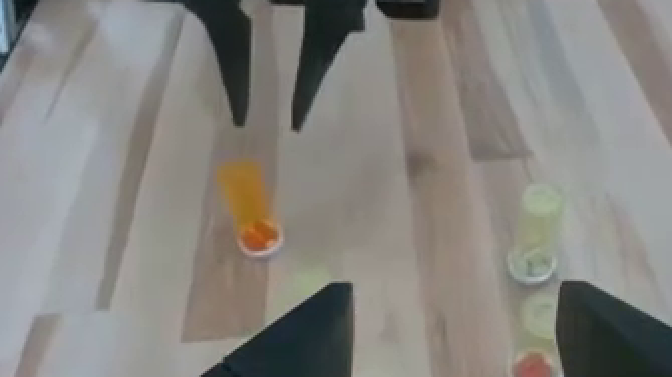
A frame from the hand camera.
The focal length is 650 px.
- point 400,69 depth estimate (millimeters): 495
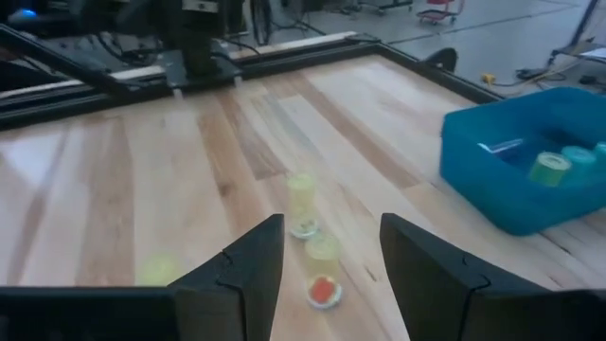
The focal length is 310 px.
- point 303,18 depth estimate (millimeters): 4083
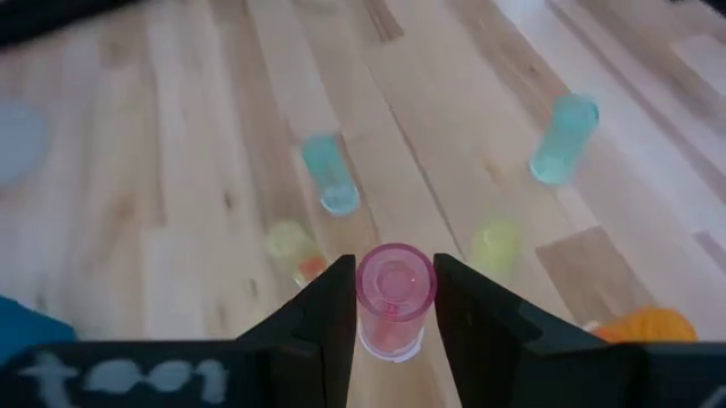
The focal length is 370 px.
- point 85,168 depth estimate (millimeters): 326
